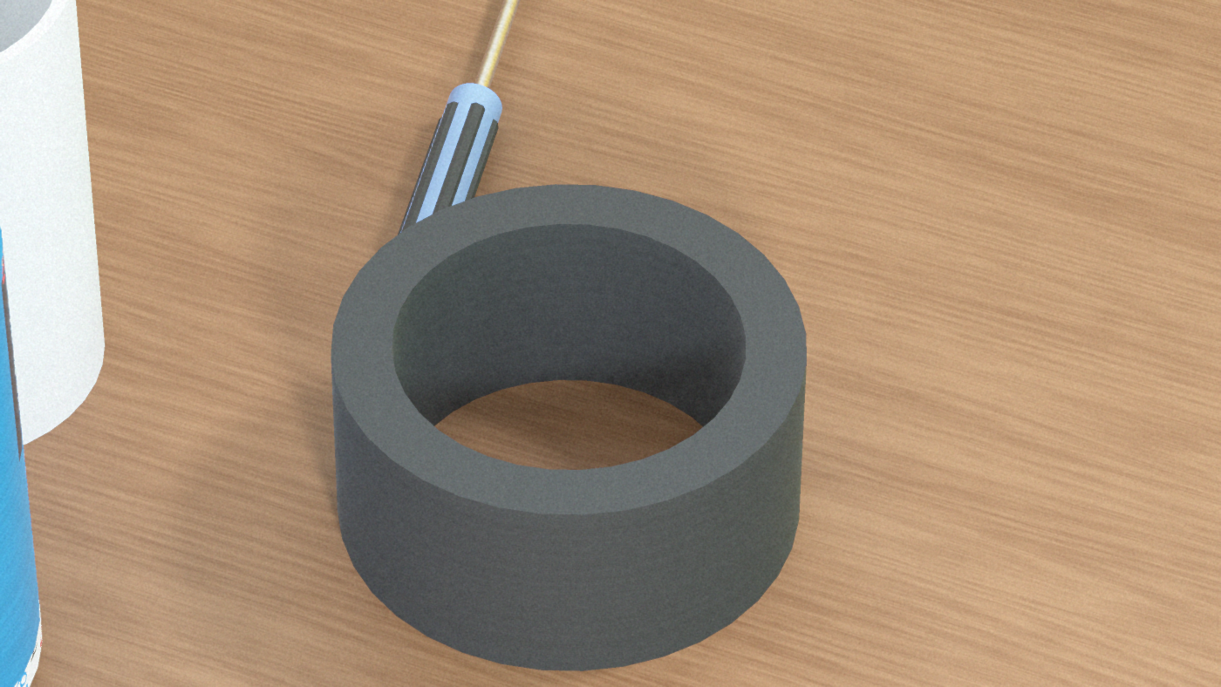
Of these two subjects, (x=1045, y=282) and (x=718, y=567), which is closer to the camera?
(x=718, y=567)

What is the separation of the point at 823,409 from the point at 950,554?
52 millimetres

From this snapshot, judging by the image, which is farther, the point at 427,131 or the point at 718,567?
the point at 427,131

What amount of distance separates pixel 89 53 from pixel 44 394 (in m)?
0.130

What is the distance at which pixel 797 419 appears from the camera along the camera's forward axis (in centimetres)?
109.8

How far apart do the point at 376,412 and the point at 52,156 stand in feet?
0.296

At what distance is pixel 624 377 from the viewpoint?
1.160 metres

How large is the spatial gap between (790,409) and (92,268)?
0.166 meters

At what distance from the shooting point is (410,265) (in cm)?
112.1

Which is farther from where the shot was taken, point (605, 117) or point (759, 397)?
point (605, 117)

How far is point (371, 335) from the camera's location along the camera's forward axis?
3.624 feet

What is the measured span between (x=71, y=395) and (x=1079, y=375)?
8.94 inches

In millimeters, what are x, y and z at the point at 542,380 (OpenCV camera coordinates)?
(-15, 8, 1163)

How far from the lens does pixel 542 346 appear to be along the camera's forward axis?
115.6 centimetres

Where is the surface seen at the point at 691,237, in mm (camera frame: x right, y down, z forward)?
(18, -23, 1128)

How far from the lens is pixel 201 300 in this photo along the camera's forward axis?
1182 millimetres

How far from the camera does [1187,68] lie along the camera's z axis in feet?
4.078

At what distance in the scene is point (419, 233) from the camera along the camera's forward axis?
112.8 centimetres

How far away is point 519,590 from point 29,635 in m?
0.103

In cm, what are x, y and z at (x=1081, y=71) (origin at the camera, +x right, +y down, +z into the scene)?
(11.3, -6.6, 124.2)

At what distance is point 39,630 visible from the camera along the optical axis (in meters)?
1.092
